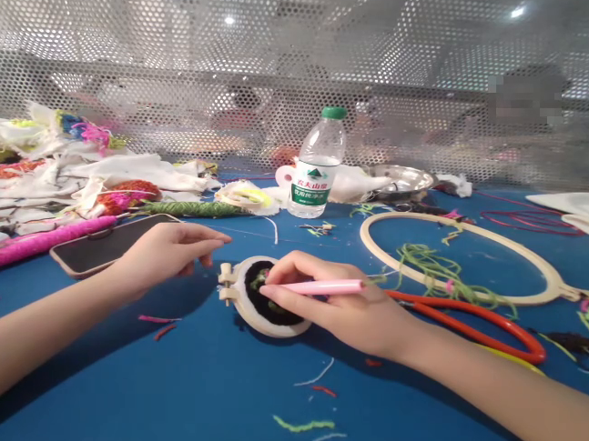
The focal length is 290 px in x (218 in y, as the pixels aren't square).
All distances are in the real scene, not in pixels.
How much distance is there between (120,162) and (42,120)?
17.5 centimetres

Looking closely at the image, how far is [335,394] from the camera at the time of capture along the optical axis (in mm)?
235

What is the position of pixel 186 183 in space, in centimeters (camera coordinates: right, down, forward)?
(-19.4, -8.8, 49.0)

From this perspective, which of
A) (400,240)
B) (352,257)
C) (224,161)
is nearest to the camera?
(352,257)

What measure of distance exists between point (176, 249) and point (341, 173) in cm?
40.5

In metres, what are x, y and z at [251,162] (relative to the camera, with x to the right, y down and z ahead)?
(-0.109, -0.193, 0.709)

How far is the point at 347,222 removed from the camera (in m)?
0.500

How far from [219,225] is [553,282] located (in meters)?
0.427

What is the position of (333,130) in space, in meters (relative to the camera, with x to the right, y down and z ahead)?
(0.053, -0.168, 0.406)

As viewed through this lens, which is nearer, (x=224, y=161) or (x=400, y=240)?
(x=400, y=240)

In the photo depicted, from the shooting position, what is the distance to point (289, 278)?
0.265 meters

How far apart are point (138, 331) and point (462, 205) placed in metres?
0.653

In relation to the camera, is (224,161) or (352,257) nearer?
(352,257)

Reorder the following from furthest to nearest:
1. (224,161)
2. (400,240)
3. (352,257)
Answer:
(224,161) > (400,240) > (352,257)

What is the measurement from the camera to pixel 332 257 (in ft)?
1.309

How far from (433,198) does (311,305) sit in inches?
21.41

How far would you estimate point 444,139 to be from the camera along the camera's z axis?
1352 mm

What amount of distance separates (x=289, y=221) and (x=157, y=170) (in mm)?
281

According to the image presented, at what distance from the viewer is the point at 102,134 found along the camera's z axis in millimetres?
496

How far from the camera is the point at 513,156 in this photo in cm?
110.4

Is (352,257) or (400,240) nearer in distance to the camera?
(352,257)

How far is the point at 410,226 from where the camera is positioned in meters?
0.522

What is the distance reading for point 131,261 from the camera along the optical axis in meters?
0.218
